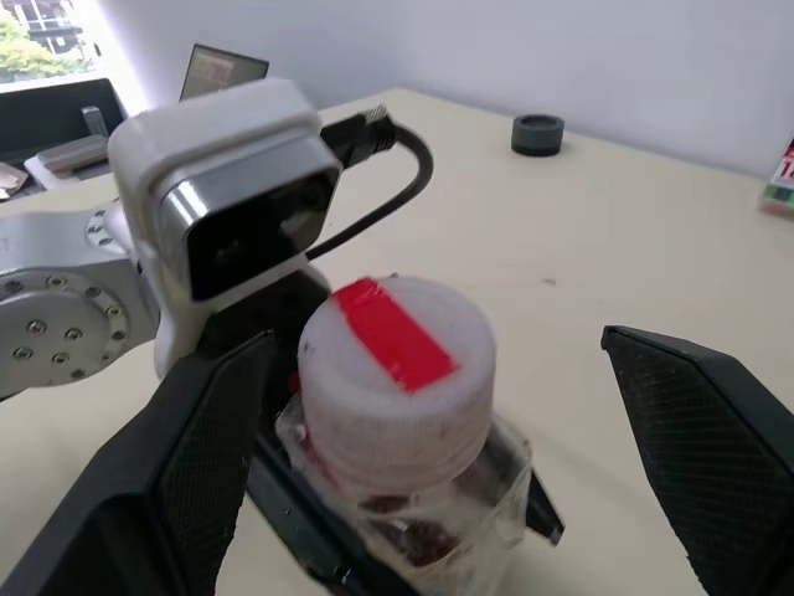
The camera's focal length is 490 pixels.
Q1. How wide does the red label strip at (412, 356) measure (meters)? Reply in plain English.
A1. The width across the red label strip at (412, 356) works out to 0.012m.

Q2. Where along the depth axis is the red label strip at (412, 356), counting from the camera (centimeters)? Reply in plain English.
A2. In camera coordinates, the red label strip at (412, 356) has a depth of 10.0cm.

